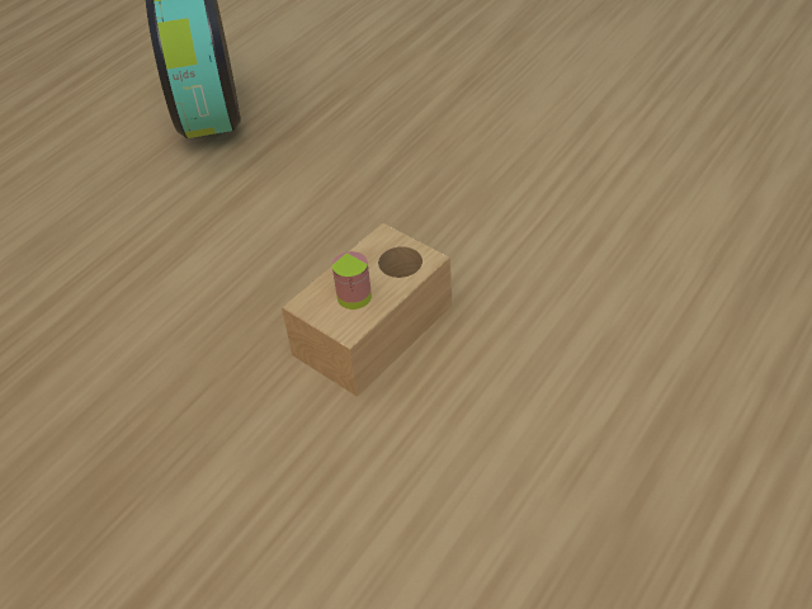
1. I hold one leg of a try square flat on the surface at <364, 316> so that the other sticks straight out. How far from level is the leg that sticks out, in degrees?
Approx. 90°.
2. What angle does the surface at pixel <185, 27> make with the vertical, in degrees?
Approx. 52°.
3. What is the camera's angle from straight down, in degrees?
Approx. 44°.
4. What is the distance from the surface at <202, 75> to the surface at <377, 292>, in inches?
Approx. 7 inches.
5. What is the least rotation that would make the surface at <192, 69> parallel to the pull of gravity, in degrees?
Approx. 23°.
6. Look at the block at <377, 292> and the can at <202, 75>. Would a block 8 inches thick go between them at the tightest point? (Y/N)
N.
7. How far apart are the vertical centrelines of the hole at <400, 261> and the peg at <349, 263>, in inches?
Approx. 1 inch.
